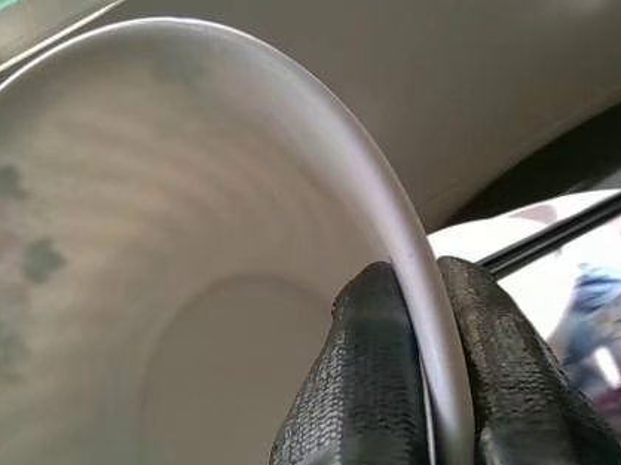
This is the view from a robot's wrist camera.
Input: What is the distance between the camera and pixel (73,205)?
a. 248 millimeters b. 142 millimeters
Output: b
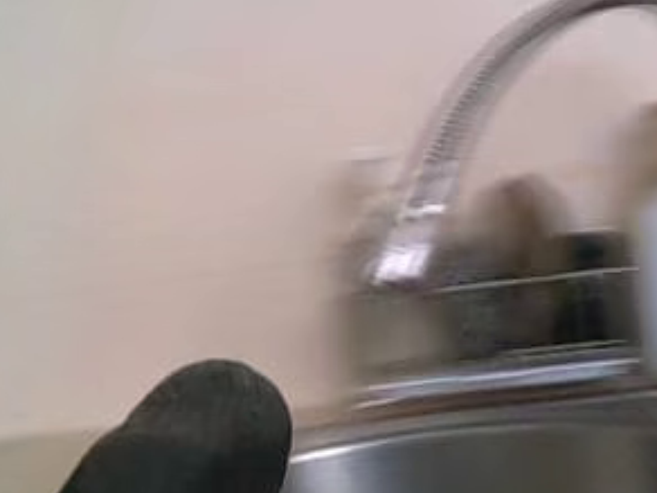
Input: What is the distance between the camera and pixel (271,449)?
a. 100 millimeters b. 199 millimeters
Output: a
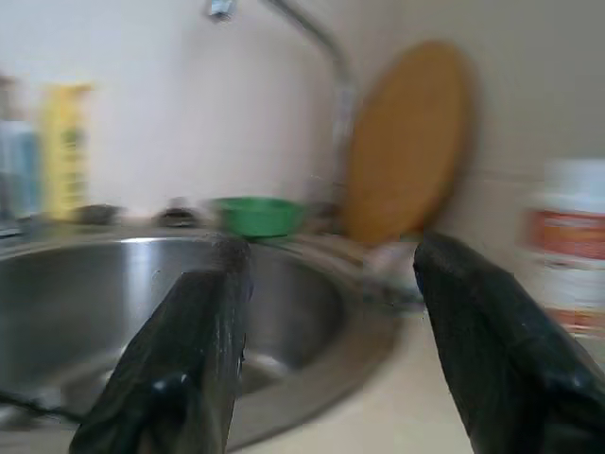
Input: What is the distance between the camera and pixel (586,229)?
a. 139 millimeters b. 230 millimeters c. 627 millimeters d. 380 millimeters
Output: b
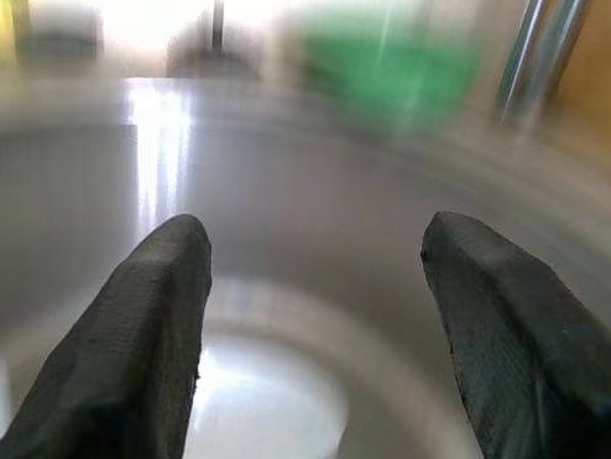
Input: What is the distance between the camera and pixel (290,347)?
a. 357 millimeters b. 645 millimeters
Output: a
